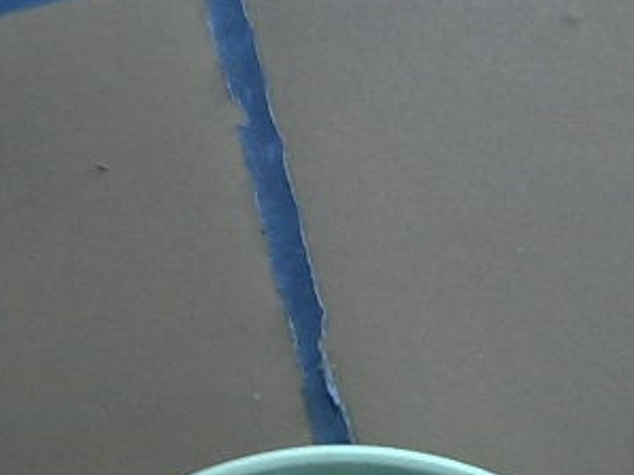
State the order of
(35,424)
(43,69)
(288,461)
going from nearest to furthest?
1. (288,461)
2. (35,424)
3. (43,69)

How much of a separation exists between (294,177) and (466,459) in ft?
0.247

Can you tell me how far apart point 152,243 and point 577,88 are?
10.6 centimetres

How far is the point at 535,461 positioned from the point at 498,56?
0.095 metres

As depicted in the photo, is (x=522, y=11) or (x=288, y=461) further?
(x=522, y=11)

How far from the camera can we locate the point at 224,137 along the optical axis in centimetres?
23.4

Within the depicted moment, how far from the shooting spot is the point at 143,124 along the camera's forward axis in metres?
0.235

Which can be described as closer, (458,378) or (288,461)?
(288,461)

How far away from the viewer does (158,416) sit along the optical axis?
0.713ft

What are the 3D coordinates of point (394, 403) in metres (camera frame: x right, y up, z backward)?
(0.017, -0.037, -0.218)

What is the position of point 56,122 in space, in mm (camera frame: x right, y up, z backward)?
(-62, 27, -235)

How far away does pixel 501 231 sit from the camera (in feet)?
0.747

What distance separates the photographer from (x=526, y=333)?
0.222 meters

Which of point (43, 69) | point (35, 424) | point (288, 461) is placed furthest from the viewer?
point (43, 69)

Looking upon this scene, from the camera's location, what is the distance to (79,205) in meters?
0.230

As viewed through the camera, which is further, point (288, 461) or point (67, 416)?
point (67, 416)

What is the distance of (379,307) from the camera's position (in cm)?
22.3

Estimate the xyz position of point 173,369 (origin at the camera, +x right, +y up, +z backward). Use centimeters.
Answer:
(-3.2, -3.0, -22.0)

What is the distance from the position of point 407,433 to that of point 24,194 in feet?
0.343

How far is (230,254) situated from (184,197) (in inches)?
0.70

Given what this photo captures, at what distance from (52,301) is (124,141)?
41mm

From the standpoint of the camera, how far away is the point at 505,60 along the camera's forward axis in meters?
0.238

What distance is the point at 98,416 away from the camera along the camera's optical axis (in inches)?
8.57
